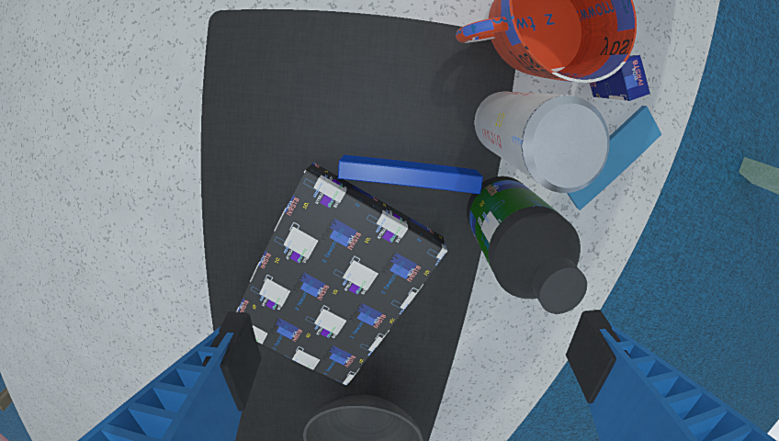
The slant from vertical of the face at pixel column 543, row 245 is 32°.
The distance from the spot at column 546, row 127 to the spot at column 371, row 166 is 148 millimetres.
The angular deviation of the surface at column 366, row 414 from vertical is 90°.
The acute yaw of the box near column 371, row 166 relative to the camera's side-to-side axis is 6°.
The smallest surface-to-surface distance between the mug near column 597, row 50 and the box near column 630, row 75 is 6 millimetres.
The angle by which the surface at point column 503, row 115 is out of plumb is 0°.
